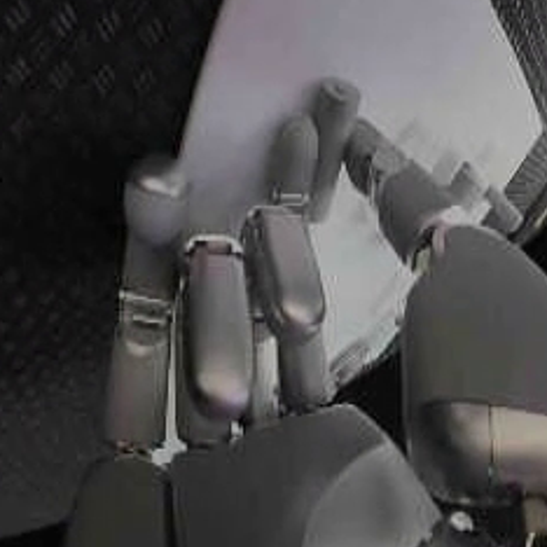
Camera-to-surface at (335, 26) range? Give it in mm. The camera is 93 millimeters from the surface at (335, 26).
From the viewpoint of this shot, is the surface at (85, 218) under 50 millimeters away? nope
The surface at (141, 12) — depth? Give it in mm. That's 69 millimeters.
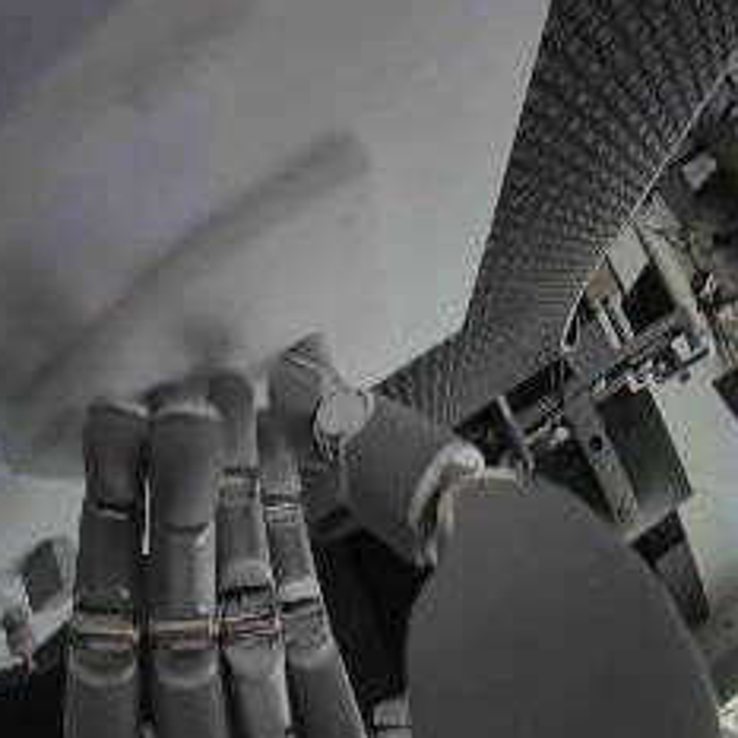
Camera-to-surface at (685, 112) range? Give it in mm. The camera is 171 millimeters from the surface at (685, 112).
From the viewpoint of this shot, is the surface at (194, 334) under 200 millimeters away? yep
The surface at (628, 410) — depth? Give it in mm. That's 1138 millimeters.
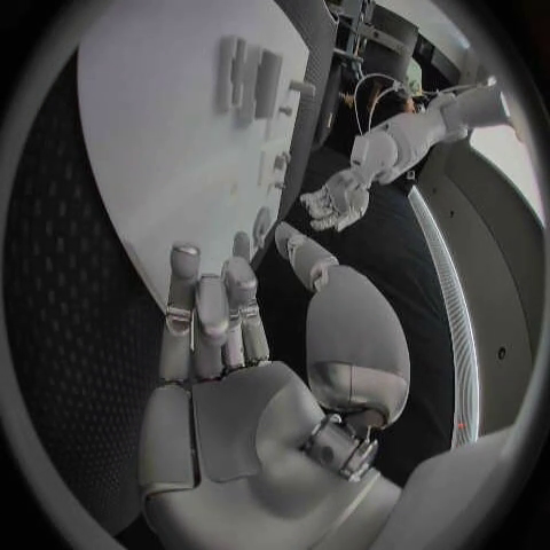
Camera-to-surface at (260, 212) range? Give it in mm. The camera is 311 millimeters from the surface at (260, 212).
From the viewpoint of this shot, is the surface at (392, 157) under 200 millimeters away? nope
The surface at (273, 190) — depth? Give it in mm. That's 340 millimeters.
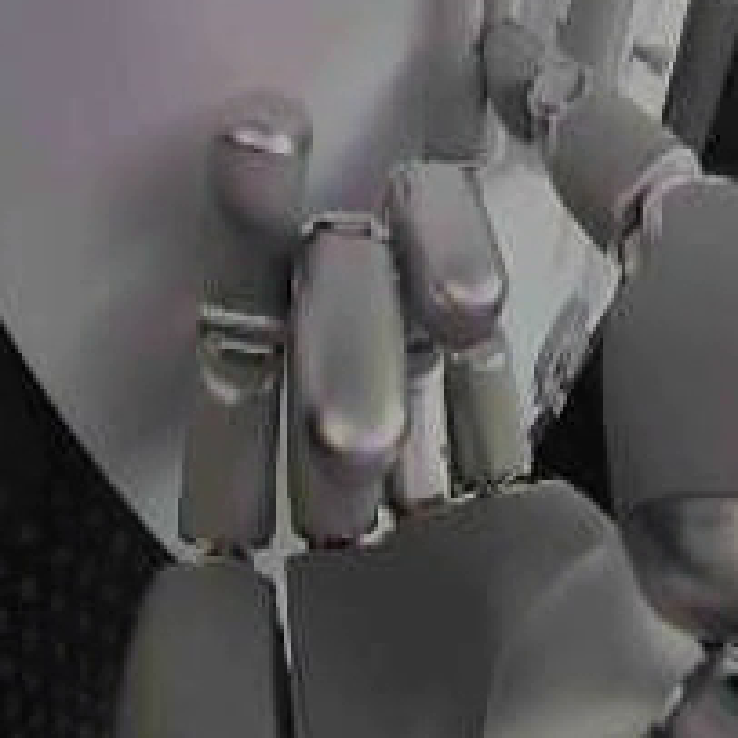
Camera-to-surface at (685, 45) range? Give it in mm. The camera is 304 millimeters from the surface at (685, 45).
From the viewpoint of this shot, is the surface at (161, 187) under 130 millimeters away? yep
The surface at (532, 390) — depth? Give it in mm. That's 343 millimeters.
